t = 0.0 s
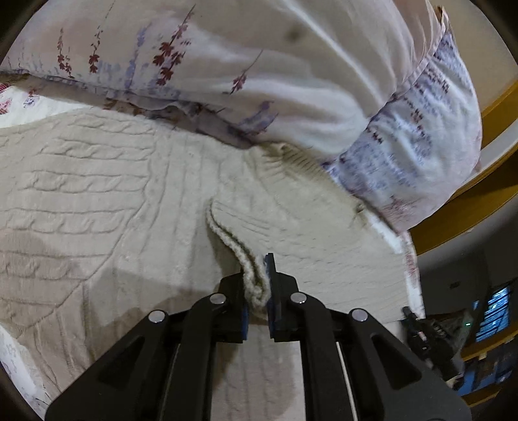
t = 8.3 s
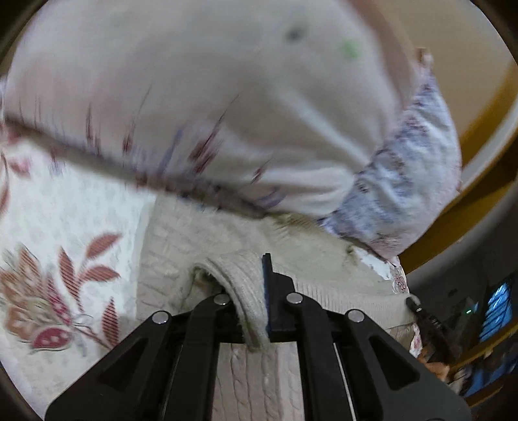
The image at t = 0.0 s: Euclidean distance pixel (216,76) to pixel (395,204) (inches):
15
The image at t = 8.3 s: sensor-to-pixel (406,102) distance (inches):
8
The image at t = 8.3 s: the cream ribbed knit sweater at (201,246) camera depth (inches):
7
